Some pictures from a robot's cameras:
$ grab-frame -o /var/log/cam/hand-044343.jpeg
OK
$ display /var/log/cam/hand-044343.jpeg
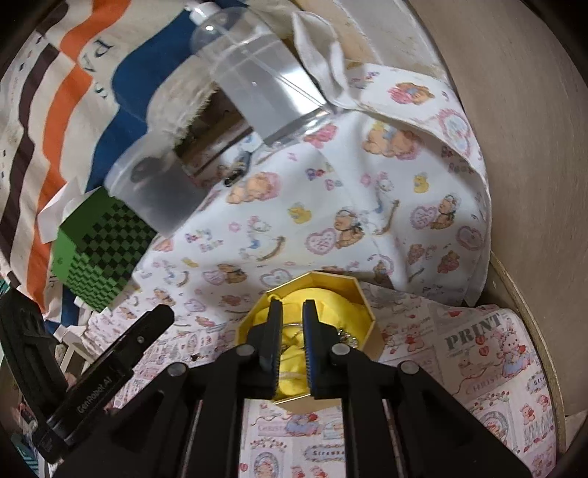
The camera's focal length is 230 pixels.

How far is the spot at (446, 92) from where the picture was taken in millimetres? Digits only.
103

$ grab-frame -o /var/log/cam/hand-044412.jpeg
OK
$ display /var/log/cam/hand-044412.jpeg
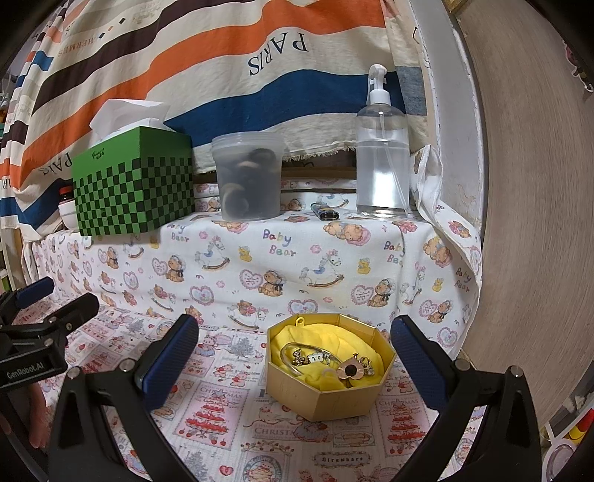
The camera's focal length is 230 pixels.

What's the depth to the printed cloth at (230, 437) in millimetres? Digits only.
129

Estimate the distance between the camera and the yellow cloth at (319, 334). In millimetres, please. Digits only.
241

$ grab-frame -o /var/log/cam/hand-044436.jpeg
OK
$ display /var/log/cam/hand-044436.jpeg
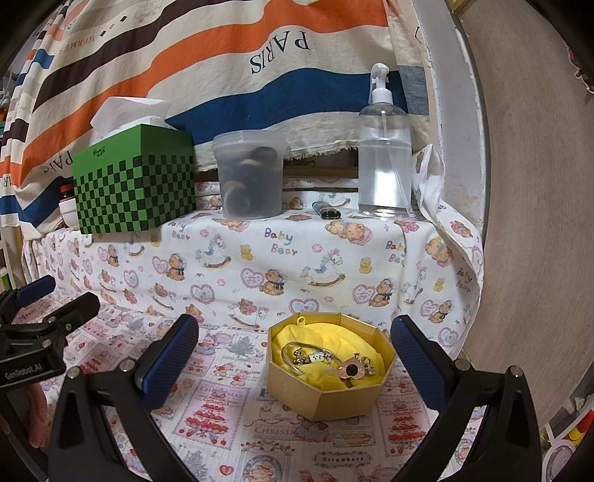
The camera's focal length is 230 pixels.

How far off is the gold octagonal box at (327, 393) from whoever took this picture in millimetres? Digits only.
135

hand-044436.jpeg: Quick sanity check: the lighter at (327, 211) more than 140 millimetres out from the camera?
Yes.

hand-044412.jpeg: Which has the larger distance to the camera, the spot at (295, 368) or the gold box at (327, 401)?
spot at (295, 368)

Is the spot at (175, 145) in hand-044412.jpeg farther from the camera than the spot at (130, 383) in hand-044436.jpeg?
Yes.

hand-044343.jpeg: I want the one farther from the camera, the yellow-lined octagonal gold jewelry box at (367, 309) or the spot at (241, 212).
spot at (241, 212)

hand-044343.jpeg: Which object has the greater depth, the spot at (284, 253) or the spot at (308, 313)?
spot at (284, 253)

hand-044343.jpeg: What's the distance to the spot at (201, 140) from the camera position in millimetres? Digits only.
275

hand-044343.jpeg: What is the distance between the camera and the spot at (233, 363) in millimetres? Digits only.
70

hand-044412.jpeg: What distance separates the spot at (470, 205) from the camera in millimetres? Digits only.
234

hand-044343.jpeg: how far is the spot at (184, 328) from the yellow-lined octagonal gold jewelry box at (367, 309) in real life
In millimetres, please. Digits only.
306

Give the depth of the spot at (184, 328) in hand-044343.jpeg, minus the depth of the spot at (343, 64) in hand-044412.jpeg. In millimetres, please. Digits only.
92

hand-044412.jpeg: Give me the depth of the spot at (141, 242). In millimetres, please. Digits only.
259

